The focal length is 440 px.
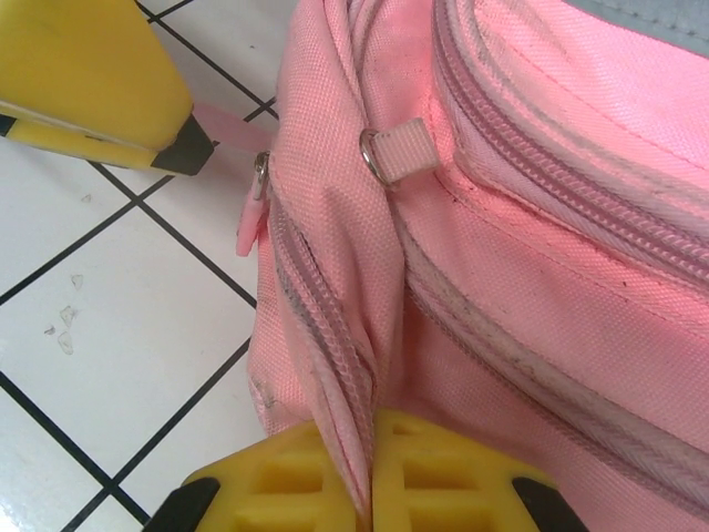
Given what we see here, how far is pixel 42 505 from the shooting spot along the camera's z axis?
0.178 metres

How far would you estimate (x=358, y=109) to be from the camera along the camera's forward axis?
87 millimetres

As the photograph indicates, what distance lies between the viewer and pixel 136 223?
0.765 ft

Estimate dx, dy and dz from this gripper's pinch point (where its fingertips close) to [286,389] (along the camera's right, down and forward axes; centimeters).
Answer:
(-1.7, -0.9, 0.2)

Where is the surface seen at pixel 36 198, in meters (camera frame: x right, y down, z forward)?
(-0.166, -0.038, 0.226)

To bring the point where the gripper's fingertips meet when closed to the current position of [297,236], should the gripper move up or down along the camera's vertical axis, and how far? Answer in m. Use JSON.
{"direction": "up", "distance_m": 0.041}

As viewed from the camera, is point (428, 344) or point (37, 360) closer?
point (428, 344)

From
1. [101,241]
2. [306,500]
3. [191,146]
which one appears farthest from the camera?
[101,241]

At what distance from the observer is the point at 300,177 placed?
84mm

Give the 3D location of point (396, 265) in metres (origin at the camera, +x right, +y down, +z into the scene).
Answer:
(0.008, -0.001, 0.084)

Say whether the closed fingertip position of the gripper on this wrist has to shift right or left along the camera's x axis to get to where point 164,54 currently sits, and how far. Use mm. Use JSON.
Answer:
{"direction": "left", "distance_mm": 39}

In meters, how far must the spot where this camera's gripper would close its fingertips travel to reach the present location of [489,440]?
0.028

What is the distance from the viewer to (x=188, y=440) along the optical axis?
0.198 metres

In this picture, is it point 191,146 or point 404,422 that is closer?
point 404,422

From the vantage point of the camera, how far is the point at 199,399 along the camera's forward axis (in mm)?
206

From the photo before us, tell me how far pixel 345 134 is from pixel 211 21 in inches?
10.88

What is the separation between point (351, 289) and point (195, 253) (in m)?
0.175

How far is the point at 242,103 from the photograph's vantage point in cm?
27.6

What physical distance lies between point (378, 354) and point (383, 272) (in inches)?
0.62

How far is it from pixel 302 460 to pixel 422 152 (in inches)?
2.36

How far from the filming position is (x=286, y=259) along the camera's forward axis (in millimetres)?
83

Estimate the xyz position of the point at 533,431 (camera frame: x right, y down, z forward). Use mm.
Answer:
(39, 35, 95)

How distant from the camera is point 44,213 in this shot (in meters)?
0.224

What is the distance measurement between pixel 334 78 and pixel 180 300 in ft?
0.550

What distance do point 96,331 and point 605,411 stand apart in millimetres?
211

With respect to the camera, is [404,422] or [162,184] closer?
[404,422]

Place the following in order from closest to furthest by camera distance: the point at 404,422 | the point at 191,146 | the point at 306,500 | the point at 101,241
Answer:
1. the point at 306,500
2. the point at 404,422
3. the point at 191,146
4. the point at 101,241
